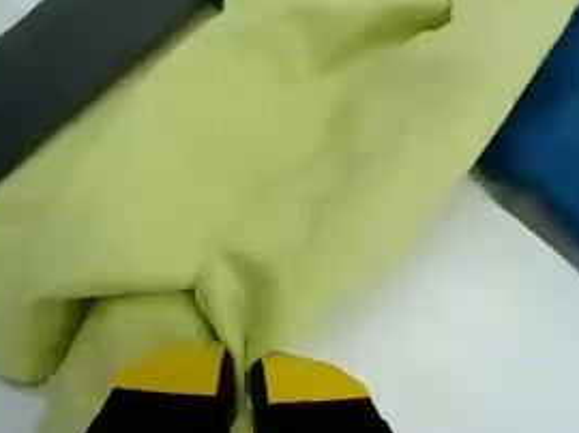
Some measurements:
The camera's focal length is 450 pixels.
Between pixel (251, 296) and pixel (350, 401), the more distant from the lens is pixel (251, 296).
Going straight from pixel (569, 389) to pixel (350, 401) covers 8.5 centimetres.
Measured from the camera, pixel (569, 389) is 11.8 centimetres away.
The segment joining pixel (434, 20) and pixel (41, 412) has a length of 21.1 centimetres.
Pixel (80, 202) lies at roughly 13.2 centimetres from the camera.
